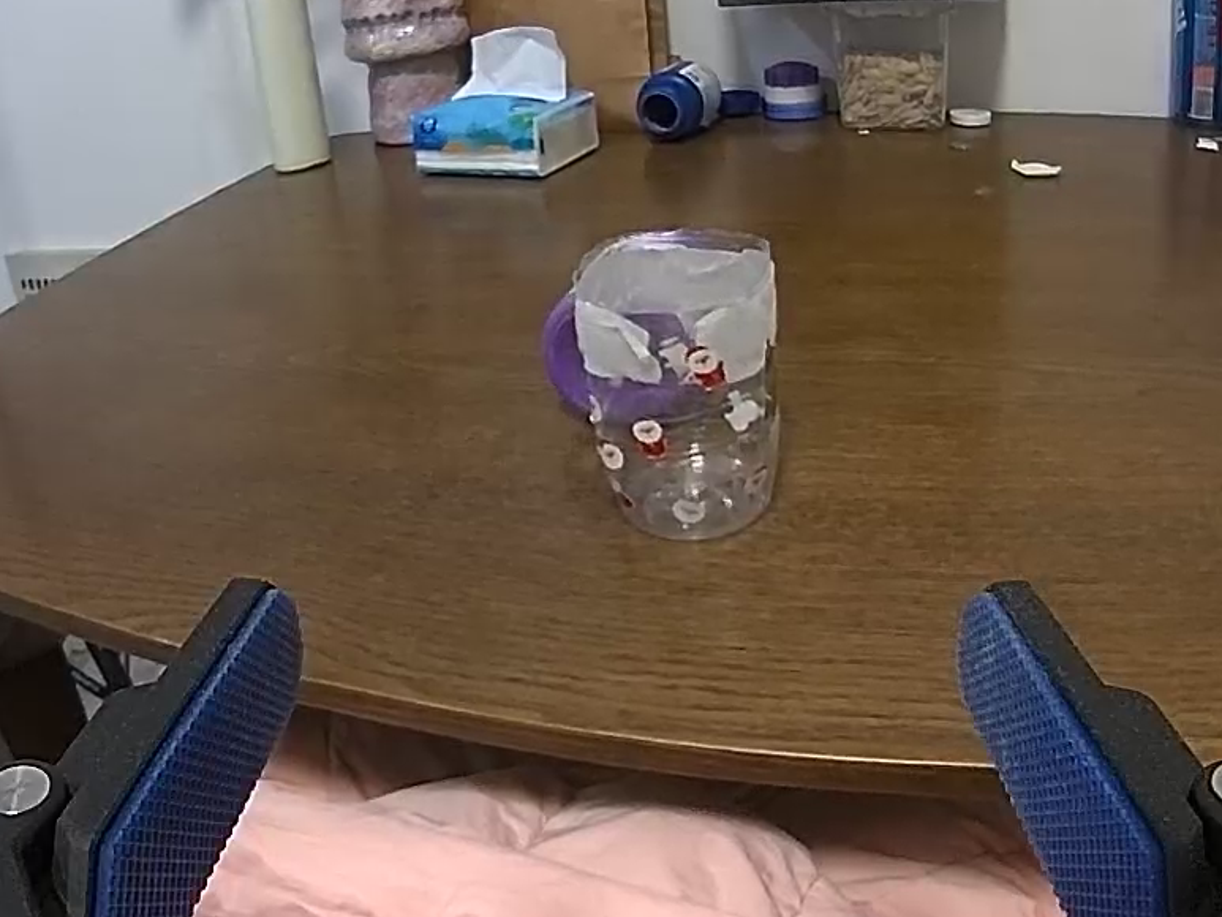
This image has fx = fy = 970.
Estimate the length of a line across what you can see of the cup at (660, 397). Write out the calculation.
Real span ~ 10.6 cm
Endpoints: (656, 233), (664, 536)
Apparent span = sqrt((664 - 656)**2 + (536 - 233)**2) = 303 px
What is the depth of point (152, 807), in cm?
6.9
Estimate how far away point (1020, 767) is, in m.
0.09
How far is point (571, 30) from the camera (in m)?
0.93
